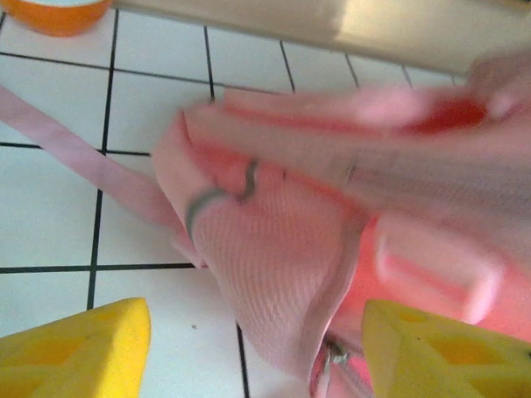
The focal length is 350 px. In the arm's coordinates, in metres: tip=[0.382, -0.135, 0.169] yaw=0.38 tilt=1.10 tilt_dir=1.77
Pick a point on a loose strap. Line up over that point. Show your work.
Loose strap: at (59, 149)
Where the gripper would land: (170, 379)
Gap right in the picture ≈ -0.111 m
Gap up in the picture ≈ 0.159 m
Picture right, in the arm's axes = (cos(yaw), sin(yaw)) = (cos(0.38), sin(0.38)) = (0.929, 0.371)
Picture up, in the arm's axes = (-sin(yaw), cos(yaw)) = (-0.371, 0.929)
Move = gap right × picture right + gap up × picture up = -0.111 × (0.929, 0.371) + 0.159 × (-0.371, 0.929) = (-0.162, 0.107) m
Goal = tip + move = (0.382, -0.135) + (-0.162, 0.107) = (0.220, -0.028) m
Length of the move = √((-0.162)² + 0.107²) = 0.194 m
Lined up before the move (within 0.02 m)? 0.194 ≥ 0.02, so no
